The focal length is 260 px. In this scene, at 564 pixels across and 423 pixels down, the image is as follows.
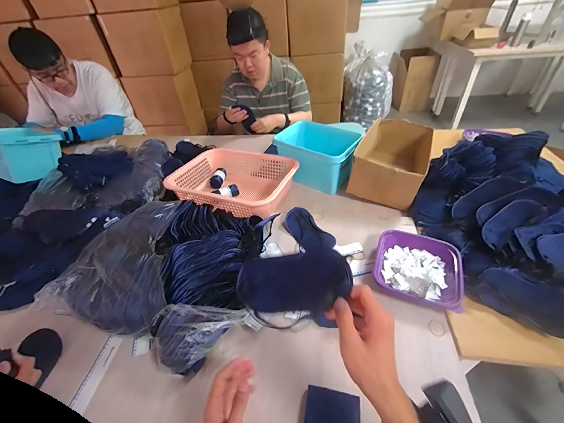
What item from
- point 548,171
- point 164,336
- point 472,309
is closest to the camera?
point 164,336

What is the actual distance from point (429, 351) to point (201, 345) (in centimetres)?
44.9

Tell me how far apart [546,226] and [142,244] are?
0.98 meters

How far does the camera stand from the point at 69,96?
4.841ft

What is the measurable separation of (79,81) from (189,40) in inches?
49.16

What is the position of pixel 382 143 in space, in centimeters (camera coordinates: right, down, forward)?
(39.8, -27.0, 102.4)

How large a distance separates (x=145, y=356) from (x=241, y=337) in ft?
0.67

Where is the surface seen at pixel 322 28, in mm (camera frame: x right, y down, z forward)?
(351, -1571, 2223)

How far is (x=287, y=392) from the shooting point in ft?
1.57

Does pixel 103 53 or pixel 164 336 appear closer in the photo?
pixel 164 336

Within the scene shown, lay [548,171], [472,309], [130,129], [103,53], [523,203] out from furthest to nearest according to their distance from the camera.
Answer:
[103,53] → [130,129] → [548,171] → [523,203] → [472,309]

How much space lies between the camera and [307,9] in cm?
217.2

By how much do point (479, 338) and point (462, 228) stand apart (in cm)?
28.2

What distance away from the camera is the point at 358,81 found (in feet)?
8.49

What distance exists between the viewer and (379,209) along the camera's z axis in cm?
81.9

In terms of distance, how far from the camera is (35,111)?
1525 millimetres

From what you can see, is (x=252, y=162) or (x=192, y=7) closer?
(x=252, y=162)

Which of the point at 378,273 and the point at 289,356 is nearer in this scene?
the point at 289,356

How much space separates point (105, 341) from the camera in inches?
22.27

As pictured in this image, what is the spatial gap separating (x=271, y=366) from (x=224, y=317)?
0.13 meters

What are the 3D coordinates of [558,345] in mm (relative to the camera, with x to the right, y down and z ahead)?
(525, 254, 492)

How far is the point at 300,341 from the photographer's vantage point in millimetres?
529

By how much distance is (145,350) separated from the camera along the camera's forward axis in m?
0.55
